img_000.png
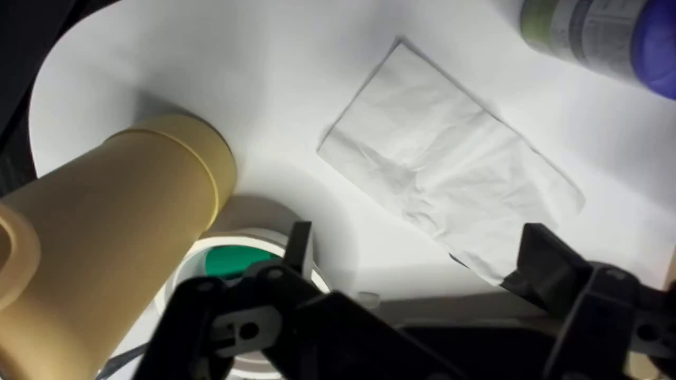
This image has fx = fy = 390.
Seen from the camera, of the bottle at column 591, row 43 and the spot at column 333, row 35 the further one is the spot at column 333, row 35.
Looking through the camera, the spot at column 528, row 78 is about 28.2 cm away.
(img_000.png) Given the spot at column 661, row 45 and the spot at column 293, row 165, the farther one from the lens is the spot at column 293, row 165.
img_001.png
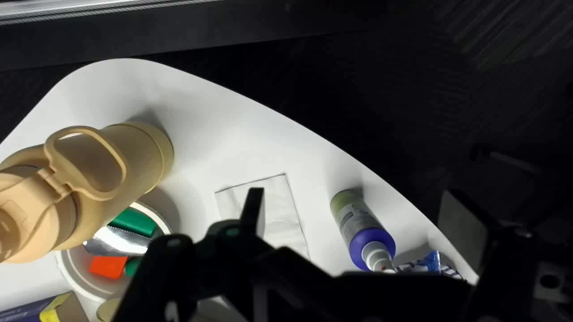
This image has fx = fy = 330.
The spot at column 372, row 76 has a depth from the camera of 122.5 cm.
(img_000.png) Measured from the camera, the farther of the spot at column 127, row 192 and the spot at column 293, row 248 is the spot at column 127, row 192.
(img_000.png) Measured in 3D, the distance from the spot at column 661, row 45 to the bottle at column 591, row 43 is 4.8 cm.
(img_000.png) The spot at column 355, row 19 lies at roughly 27.0 cm from the camera.
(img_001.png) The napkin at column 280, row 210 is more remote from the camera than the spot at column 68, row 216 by 24.4 cm.
